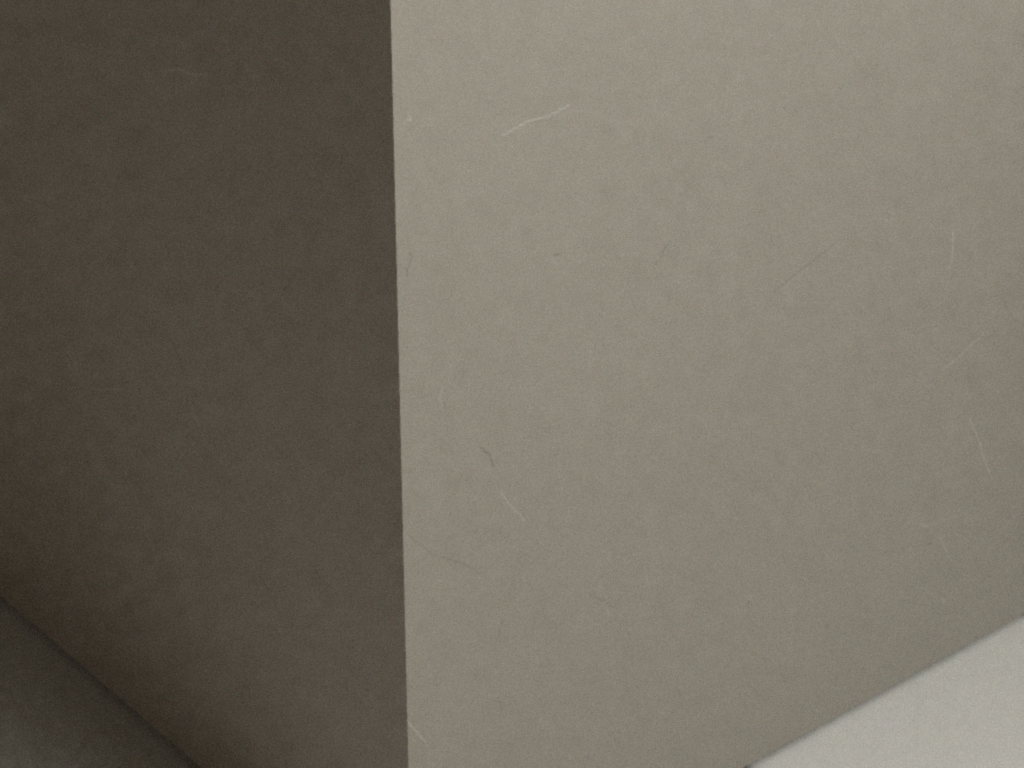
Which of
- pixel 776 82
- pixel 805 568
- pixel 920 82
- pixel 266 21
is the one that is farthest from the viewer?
pixel 805 568

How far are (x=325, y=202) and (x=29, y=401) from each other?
0.121 m

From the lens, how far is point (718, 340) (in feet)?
1.005

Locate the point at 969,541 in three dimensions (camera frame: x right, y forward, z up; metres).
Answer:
(0.089, 0.375, -0.031)

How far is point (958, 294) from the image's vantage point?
1.134 ft

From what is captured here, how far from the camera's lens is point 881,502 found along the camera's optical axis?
1.152 feet

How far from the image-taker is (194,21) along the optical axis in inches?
11.06

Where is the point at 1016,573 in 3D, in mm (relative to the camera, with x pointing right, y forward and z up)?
(102, 391, -38)

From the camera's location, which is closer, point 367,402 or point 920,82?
point 367,402

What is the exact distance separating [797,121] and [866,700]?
12.5 centimetres

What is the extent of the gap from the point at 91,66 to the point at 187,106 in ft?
0.095

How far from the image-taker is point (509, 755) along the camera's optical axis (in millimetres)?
306

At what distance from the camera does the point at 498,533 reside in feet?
0.944

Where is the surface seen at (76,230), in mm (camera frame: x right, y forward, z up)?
(-74, 330, 26)

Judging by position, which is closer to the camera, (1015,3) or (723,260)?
(723,260)

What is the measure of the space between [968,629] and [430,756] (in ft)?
0.455

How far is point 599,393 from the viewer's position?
292 millimetres

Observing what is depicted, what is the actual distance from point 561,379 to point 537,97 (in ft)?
0.145

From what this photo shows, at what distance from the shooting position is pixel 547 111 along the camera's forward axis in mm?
266

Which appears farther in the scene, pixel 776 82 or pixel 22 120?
pixel 22 120

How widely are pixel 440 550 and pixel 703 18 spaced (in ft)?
0.282

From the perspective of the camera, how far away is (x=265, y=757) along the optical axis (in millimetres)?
328

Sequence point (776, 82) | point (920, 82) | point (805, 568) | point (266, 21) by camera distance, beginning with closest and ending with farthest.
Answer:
point (266, 21)
point (776, 82)
point (920, 82)
point (805, 568)
